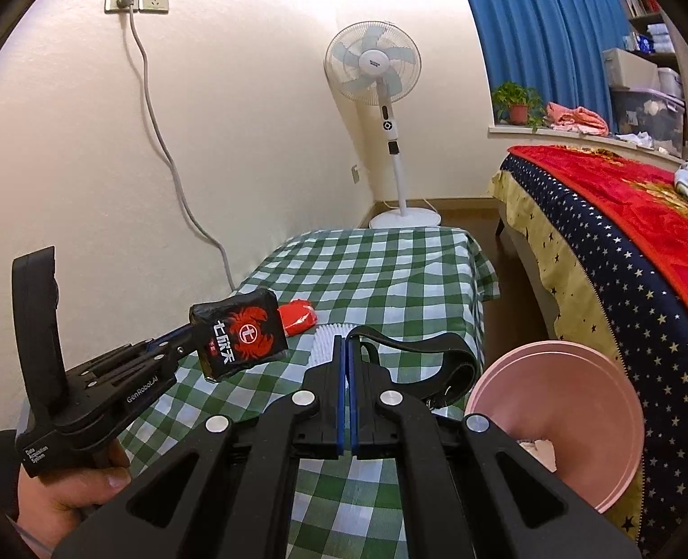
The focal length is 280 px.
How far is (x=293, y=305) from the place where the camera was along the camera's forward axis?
0.44m

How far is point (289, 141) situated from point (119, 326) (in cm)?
70.9

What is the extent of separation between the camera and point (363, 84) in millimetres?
1041

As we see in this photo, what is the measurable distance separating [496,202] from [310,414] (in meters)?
1.71

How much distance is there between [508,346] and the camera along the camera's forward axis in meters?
0.70

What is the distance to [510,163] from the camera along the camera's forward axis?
0.84 meters

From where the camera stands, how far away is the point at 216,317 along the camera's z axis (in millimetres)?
209

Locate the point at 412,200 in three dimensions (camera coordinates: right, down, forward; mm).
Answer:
(410, -470, 1573)

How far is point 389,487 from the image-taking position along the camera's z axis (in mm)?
195

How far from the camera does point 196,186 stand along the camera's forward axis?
0.47 m

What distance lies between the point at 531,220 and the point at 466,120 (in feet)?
3.05

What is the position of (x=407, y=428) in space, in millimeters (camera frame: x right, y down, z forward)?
(17, 39, 64)

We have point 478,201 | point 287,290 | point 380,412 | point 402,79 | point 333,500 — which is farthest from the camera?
point 478,201

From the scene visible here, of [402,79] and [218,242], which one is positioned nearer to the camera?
[218,242]

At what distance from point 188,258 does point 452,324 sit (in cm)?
46.8

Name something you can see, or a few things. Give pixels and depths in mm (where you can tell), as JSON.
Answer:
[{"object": "black-and-red snack packet", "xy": [240, 340], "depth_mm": 222}, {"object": "pink bin", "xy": [585, 414]}]

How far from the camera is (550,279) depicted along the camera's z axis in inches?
19.29

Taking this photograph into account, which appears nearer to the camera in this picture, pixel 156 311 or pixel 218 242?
pixel 156 311
